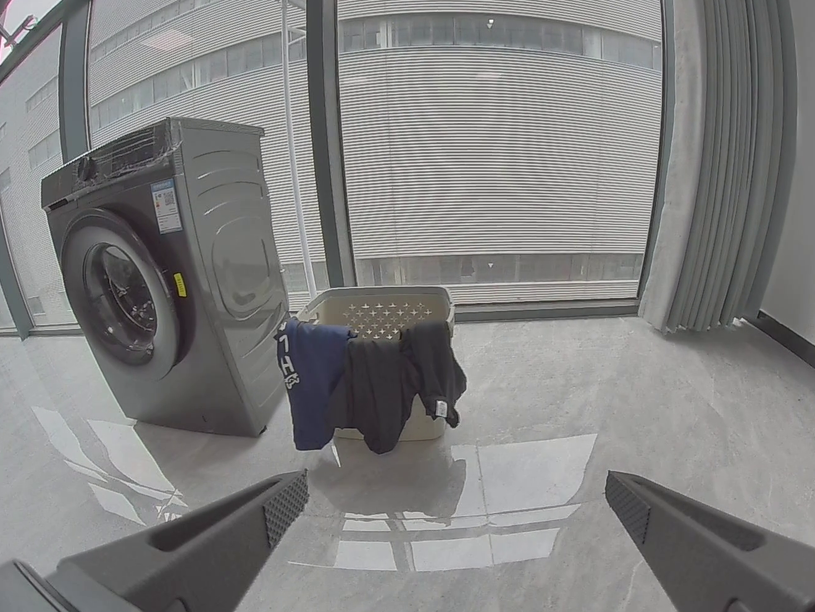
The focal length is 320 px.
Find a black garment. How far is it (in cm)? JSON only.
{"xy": [375, 391], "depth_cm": 67.8}
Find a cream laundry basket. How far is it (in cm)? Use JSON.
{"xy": [375, 312], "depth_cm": 92.1}
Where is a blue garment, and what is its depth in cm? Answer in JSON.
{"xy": [309, 352], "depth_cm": 65.8}
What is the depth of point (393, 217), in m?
1.34
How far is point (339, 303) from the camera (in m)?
0.91
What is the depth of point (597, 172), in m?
1.29
